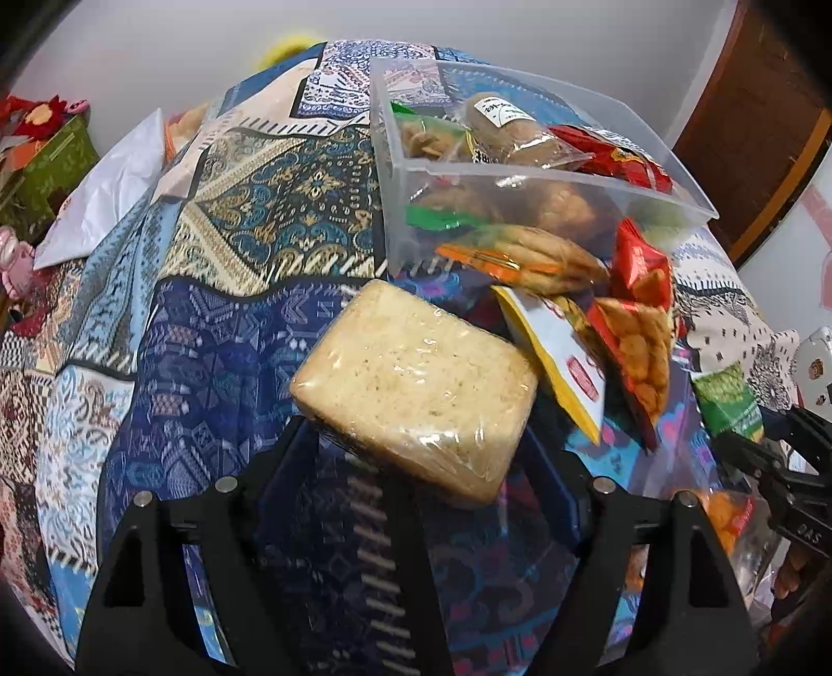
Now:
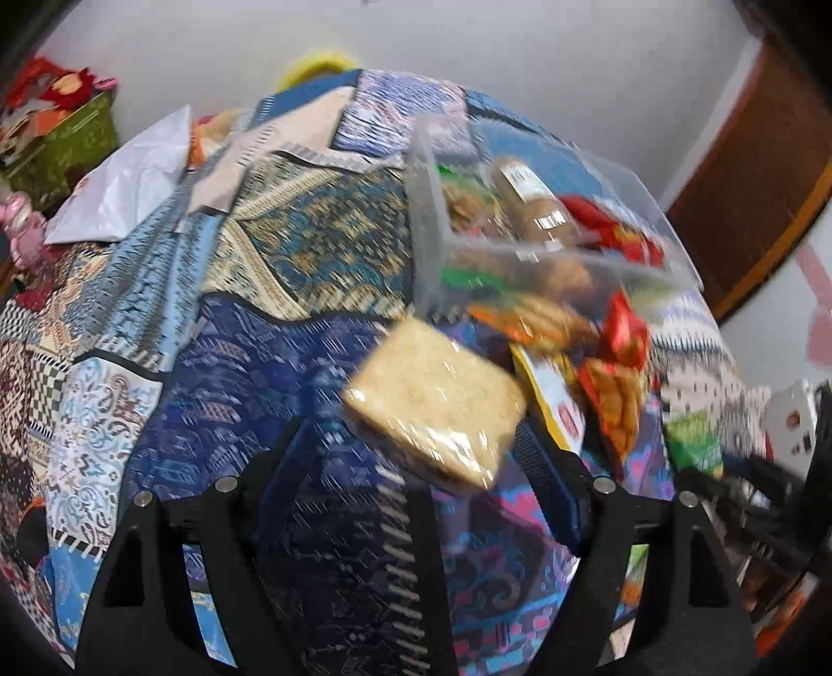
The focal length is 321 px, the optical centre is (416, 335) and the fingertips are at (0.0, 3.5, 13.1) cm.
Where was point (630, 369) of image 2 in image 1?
[653, 308]
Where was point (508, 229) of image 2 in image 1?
[485, 160]
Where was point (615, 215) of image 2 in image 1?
[612, 140]
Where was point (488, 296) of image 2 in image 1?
[465, 233]
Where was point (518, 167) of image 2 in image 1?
[492, 100]
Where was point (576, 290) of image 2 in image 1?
[576, 224]
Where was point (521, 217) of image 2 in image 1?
[498, 145]
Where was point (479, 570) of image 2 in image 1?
[478, 576]
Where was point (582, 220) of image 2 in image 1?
[573, 145]
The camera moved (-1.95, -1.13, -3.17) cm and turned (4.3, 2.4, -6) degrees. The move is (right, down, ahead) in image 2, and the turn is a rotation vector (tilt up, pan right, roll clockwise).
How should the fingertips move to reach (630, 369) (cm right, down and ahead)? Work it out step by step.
Same point in image 1: (653, 308)
Lens distortion: too large to triangulate
Depth by eye ≈ 13.7 cm
Right of the camera ≈ 11.0 cm
Down from the camera ≈ 1.7 cm
From the fingertips = (right, down, depth) - fingertips = (11.0, 1.7, 13.7) - (0.0, 3.5, 13.1) = (11.0, -1.8, 0.6) cm
If I closed now, would that point be between the fingertips? no
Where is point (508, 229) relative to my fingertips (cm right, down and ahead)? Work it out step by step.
Same point in image 1: (485, 160)
Lens distortion: too large to triangulate
Depth by eye ≈ 19.6 cm
Right of the camera ≈ 6.0 cm
Down from the camera ≈ -7.0 cm
From the fingertips = (right, down, depth) - fingertips = (6.0, -7.0, 19.6) - (0.0, 3.5, 13.1) = (6.0, -10.5, 6.5) cm
If I closed now, would that point be between the fingertips? no
